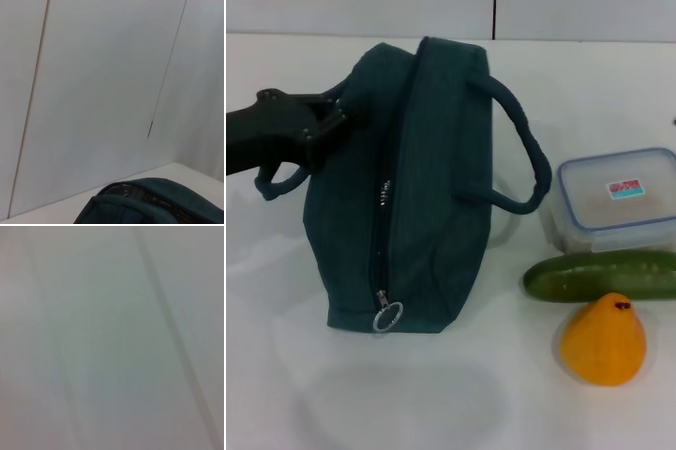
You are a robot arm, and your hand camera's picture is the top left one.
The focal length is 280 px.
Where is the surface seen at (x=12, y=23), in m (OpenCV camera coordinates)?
(-0.120, -0.106, 0.343)

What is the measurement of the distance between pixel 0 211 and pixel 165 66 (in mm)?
452

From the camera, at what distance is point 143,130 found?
67.8 centimetres

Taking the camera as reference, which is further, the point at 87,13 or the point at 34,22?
the point at 87,13

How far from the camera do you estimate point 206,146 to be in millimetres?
1098

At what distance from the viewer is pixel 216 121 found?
42.95 inches

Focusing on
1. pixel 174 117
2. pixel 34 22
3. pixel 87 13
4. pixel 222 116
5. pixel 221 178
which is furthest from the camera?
pixel 221 178

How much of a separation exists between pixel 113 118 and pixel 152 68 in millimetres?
145

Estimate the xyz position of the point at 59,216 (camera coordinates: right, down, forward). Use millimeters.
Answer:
(-88, 178, 483)

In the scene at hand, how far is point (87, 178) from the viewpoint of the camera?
22.46 inches

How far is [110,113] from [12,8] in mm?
275

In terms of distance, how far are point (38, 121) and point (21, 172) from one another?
8.3cm

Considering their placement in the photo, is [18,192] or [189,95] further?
[189,95]

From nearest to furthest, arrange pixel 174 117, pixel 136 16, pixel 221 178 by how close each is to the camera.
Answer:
pixel 136 16, pixel 174 117, pixel 221 178

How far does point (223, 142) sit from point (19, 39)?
3.647ft

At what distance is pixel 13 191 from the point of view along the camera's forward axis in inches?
16.86

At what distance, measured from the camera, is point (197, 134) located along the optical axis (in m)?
0.974

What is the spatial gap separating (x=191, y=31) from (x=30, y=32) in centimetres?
46.1

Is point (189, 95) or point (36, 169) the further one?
point (189, 95)

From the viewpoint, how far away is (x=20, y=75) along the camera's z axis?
14.66 inches

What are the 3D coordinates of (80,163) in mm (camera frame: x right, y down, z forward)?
(-59, 98, 536)

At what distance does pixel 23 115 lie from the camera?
396mm

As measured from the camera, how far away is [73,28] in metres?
0.417
